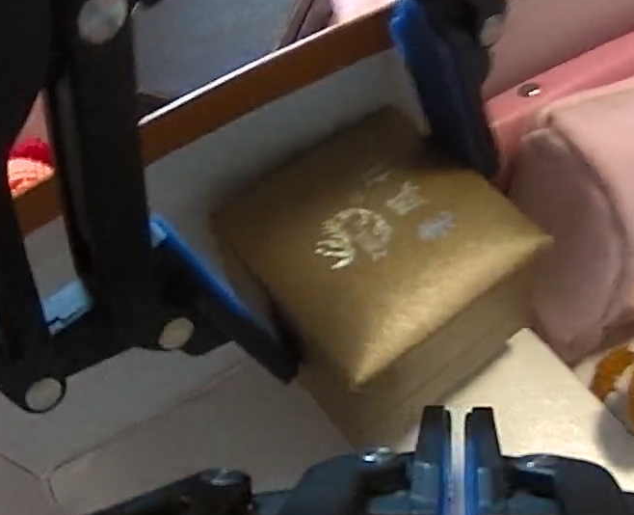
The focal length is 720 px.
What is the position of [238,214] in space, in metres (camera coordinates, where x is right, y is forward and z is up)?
(-0.020, 0.178, 0.010)

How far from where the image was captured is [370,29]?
6.61 inches

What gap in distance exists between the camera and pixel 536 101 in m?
0.193

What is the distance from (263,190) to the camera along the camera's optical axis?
0.181 m

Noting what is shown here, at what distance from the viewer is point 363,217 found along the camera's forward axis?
0.554ft

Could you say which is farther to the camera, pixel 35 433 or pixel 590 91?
pixel 35 433

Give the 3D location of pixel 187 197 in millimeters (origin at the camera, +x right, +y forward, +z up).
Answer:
(-32, 178, 15)

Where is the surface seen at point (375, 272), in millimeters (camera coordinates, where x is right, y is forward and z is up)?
(13, 161, -3)

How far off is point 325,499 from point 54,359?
56 millimetres

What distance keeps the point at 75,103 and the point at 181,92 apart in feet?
0.609

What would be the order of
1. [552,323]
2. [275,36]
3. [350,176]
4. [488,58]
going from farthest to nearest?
[275,36] → [552,323] → [350,176] → [488,58]

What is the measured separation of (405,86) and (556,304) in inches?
2.99

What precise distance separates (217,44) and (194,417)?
14.4 cm

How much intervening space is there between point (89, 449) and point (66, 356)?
0.390 ft

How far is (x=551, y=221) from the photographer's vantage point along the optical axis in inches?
7.32

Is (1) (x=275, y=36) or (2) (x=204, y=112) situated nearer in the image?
(2) (x=204, y=112)

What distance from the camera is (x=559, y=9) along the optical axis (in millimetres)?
191

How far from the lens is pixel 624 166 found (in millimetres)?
166

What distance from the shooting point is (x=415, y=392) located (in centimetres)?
17.8

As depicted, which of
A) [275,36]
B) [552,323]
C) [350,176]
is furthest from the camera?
[275,36]

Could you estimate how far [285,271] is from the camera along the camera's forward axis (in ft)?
0.543

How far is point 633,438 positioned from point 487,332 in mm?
57

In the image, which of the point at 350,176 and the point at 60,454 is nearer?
the point at 350,176
